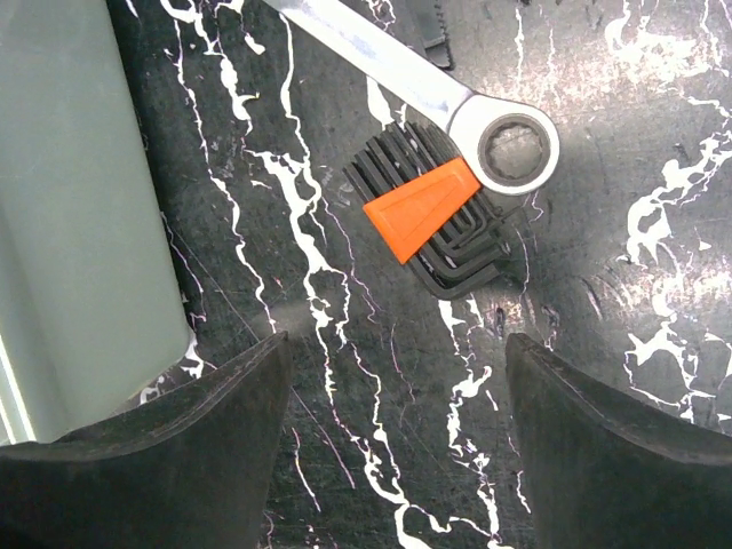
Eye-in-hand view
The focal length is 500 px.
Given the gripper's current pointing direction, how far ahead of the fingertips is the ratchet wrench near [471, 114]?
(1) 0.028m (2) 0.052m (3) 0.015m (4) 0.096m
4
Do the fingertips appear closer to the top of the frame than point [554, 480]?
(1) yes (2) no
1
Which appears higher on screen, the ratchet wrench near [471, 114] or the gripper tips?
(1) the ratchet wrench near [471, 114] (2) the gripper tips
1
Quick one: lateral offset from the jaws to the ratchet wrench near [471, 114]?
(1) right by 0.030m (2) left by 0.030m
1
